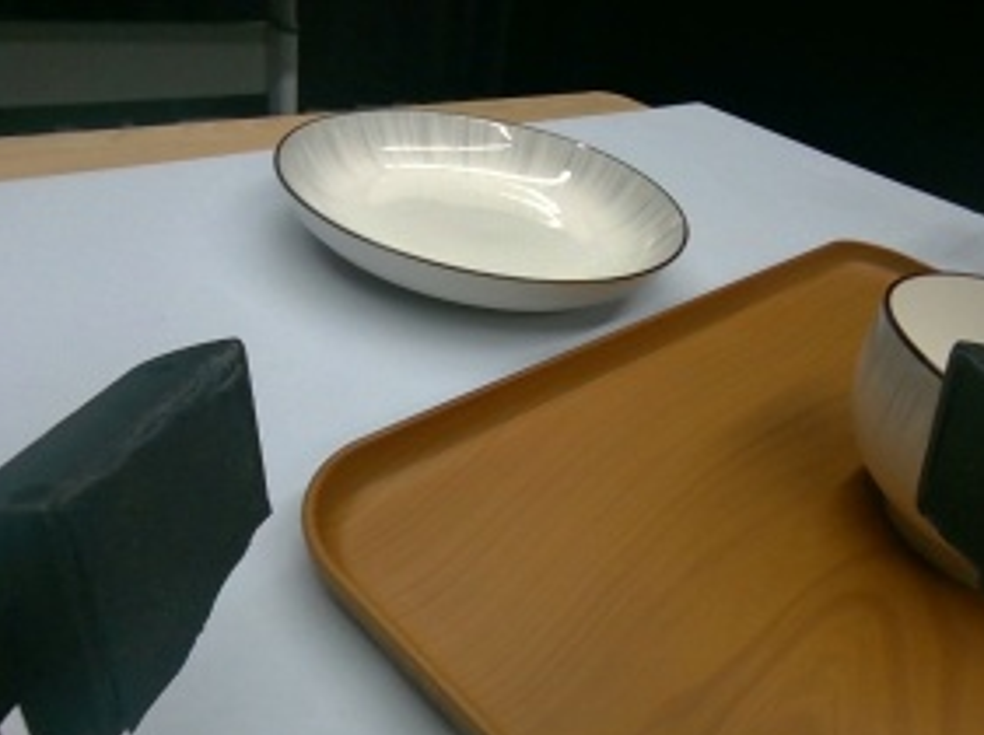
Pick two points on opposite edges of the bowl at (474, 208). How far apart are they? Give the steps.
Real size ≈ 17.1 cm
Opposite edges: (281, 176), (681, 248)
Size in the image = √((681 − 281)² + (248 − 176)²) = 406 px
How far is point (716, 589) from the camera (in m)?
0.21
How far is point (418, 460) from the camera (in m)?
0.22
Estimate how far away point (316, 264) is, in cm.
31.1
